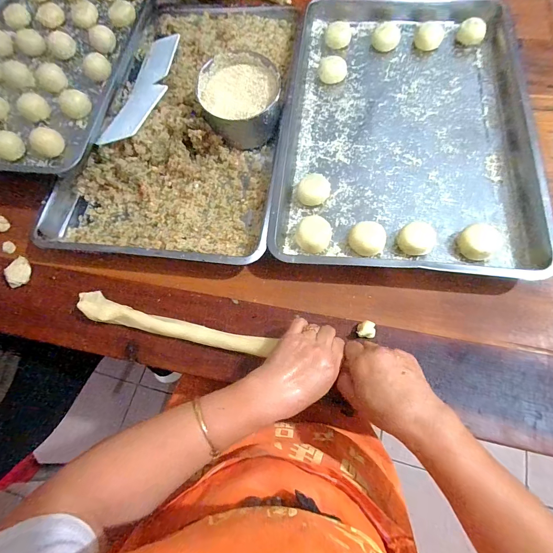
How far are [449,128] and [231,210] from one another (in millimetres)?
410

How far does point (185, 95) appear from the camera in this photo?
608 millimetres

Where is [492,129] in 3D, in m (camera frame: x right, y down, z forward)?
(0.376, -0.256, 0.562)

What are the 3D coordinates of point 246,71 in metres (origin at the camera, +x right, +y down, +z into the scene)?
(-0.052, -0.357, 0.573)

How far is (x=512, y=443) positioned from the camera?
0.394 meters

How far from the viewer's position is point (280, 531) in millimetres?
216

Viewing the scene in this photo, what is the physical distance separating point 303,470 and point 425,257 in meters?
0.338

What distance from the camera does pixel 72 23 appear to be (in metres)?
0.727

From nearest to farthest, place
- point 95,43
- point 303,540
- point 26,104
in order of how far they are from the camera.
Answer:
point 303,540
point 26,104
point 95,43

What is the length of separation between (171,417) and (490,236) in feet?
1.563

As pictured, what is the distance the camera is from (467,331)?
45.9 cm

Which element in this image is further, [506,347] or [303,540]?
[506,347]

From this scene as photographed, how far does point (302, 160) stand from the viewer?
1.872 ft

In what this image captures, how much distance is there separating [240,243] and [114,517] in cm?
36.4

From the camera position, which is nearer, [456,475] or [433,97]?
[456,475]

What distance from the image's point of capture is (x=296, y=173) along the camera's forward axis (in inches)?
21.94

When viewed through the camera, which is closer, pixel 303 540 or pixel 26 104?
pixel 303 540

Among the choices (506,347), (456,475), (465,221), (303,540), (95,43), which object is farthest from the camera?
(95,43)

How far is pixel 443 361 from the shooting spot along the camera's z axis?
0.442 m

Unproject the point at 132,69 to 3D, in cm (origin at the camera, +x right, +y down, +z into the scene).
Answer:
(-30.1, -43.5, 69.3)

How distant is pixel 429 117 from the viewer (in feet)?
1.923

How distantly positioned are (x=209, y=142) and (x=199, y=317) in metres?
0.308

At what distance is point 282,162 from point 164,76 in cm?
35.9
